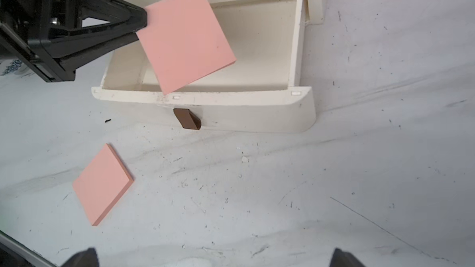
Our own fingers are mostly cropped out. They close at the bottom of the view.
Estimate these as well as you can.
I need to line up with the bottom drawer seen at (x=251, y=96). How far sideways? right 3.4cm
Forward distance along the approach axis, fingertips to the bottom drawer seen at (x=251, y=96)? approximately 16.9cm
